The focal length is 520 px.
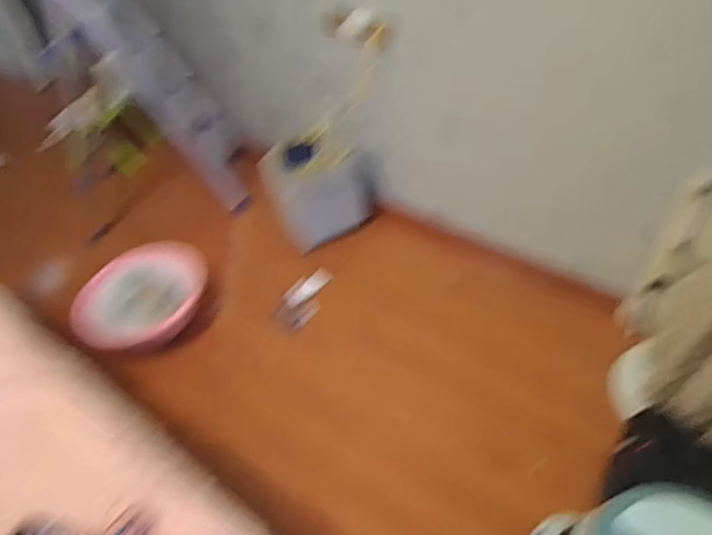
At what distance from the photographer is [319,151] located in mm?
1957

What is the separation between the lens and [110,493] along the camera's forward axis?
3.042ft

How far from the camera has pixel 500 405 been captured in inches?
68.11

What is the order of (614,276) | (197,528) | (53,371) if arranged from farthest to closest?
(614,276) > (53,371) > (197,528)

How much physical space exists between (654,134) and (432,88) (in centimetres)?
69.6

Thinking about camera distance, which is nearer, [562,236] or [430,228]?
[562,236]

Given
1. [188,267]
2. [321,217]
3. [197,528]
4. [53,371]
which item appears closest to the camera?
[197,528]

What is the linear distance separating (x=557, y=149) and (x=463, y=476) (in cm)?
108.2

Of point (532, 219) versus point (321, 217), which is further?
point (321, 217)

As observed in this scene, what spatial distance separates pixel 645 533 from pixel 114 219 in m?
2.436

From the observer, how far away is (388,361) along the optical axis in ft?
5.679

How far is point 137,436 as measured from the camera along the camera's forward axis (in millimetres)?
1028

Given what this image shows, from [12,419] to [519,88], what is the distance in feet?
5.312

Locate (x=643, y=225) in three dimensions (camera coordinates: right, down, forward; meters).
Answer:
(0.861, -0.127, 1.567)

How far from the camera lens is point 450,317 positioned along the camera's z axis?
1.784m

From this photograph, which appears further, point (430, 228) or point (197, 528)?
point (430, 228)

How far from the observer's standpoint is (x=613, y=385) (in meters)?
1.681

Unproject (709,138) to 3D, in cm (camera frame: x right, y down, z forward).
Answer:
(92.8, -33.8, 137.5)

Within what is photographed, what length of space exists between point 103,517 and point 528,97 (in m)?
1.563

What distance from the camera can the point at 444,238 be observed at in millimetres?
1951

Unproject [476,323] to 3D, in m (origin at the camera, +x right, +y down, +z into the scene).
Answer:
(0.411, 0.193, 1.787)

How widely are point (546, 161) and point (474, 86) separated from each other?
13.40 inches

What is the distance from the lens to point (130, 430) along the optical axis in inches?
41.03
